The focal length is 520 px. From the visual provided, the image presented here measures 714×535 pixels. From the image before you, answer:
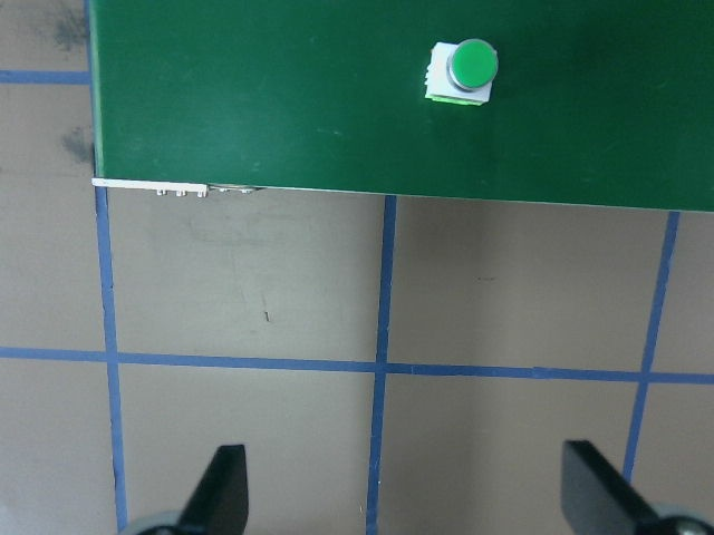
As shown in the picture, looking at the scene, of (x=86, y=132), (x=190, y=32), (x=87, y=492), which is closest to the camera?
(x=190, y=32)

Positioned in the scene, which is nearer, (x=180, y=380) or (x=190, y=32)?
(x=190, y=32)

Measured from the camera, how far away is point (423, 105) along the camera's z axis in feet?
1.14

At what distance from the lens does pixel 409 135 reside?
0.35m

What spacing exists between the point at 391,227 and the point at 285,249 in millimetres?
92

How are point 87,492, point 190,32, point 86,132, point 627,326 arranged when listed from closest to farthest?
point 190,32, point 86,132, point 627,326, point 87,492

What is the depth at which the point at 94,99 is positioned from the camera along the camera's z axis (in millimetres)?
347

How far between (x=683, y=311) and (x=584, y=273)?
0.10m

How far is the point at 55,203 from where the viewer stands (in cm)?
43.0

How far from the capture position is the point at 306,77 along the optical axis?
0.34 m

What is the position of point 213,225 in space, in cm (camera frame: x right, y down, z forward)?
(-12.6, -3.3, 43.5)

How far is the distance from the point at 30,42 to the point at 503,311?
1.458ft

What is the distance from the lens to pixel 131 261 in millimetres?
441

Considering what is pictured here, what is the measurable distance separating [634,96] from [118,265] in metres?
0.42

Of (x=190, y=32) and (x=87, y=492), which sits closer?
(x=190, y=32)

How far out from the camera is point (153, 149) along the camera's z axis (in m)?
0.35

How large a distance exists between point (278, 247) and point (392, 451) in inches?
8.58

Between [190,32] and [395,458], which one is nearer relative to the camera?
[190,32]

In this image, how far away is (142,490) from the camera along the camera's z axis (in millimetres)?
488

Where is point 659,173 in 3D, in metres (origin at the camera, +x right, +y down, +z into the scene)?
(0.207, -0.064, 0.359)

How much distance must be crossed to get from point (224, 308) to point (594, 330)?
32.7 cm

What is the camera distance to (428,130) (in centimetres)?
35.1

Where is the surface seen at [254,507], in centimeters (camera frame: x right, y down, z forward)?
(-10.4, 23.3, 49.3)
